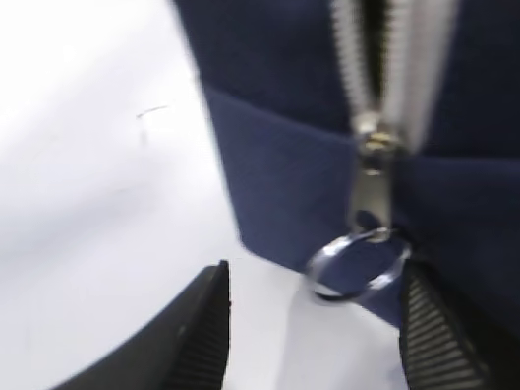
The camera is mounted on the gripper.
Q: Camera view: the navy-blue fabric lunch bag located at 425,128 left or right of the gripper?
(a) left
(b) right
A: (b) right
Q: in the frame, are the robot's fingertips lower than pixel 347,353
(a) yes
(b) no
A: (b) no
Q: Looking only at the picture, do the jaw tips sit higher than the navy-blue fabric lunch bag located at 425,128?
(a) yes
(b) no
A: (b) no
